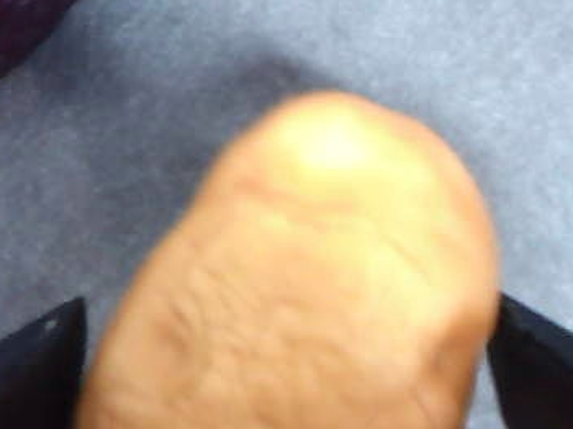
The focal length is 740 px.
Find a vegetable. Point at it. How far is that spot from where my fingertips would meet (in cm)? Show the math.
Where the fingertips would meet: at (285, 320), depth ≈ 13.3 cm
Vegetable: at (270, 413), depth ≈ 10.3 cm
Ahead = object depth - fingertip depth = 10.3 - 13.3 = -3.0 cm
Right of the fingertips ≈ -0.2 cm
Down from the fingertips ≈ 0.7 cm
Distance = √(ahead² + right² + down²) = √((-3.0)² + (-0.2)² + 0.7²) = 3.1 cm
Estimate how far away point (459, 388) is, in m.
0.109
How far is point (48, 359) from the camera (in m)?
0.112
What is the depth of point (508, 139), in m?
0.163
